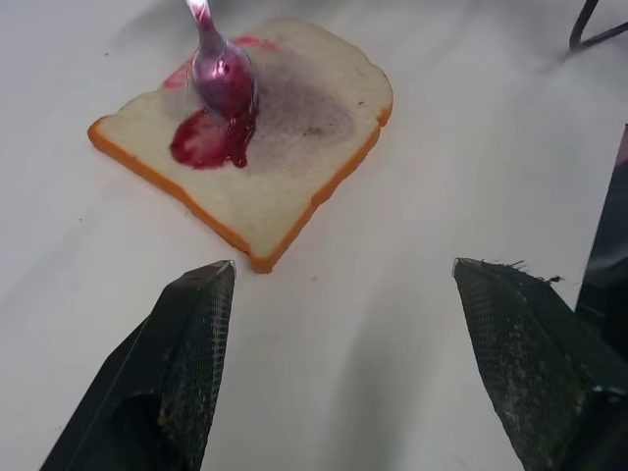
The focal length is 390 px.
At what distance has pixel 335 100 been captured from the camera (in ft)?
0.670

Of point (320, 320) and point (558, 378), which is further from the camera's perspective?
point (320, 320)

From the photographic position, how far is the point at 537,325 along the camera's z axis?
67mm

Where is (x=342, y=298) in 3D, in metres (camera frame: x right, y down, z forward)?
(0.013, 0.024, 0.164)

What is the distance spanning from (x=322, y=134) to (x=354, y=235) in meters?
0.054

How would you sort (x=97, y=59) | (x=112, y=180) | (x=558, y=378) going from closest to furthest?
1. (x=558, y=378)
2. (x=112, y=180)
3. (x=97, y=59)

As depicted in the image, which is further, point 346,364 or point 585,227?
point 585,227

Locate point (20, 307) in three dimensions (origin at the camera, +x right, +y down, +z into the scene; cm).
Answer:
(-11.4, 2.6, 15.1)

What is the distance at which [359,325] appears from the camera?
159 millimetres

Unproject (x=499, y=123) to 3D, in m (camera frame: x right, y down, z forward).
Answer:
(0.108, -0.068, 0.221)

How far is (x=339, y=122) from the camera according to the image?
0.651 ft

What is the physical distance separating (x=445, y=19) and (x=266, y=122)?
161 mm

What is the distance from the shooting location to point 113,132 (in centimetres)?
17.9

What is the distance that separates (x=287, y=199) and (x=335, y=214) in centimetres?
2.4

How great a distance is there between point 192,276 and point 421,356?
0.339ft

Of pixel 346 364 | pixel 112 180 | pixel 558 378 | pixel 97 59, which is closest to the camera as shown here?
pixel 558 378

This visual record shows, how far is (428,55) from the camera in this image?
24.2 cm

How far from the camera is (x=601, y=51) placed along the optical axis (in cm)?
25.8

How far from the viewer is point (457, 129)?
21.6 cm

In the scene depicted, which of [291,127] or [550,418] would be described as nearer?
[550,418]

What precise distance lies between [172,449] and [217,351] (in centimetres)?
2.6

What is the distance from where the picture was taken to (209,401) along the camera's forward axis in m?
0.079
